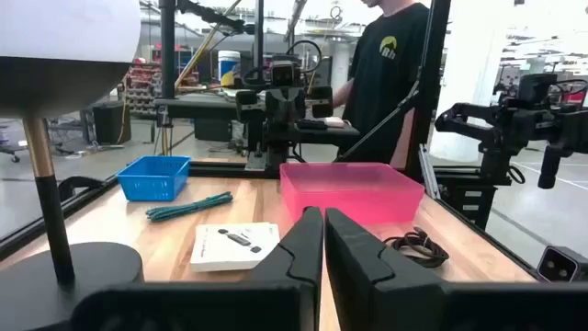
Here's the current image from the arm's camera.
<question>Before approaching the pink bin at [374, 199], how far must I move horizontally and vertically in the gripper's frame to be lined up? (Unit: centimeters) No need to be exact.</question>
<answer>right by 13, down by 18</answer>
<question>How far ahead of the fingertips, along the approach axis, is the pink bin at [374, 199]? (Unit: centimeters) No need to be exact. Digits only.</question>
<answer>38</answer>
